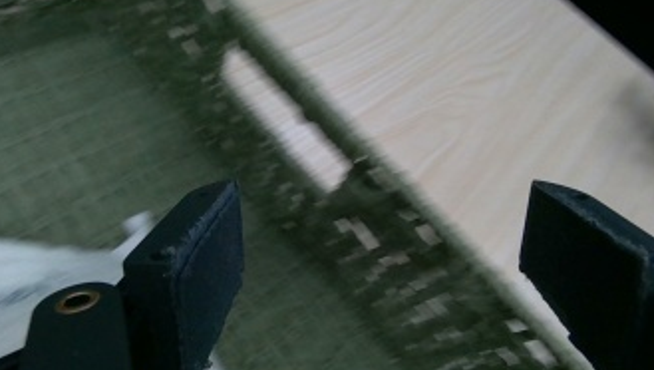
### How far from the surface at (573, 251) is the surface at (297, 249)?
~190mm

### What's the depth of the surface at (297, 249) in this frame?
Roughly 258mm.

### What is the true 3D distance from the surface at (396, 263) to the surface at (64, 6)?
That's roughly 273mm.

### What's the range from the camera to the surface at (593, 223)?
Around 75mm.

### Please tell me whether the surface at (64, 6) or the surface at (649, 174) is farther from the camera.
My answer is the surface at (649, 174).

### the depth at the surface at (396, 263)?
Its depth is about 191mm.

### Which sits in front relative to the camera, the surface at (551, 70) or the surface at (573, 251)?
The surface at (573, 251).

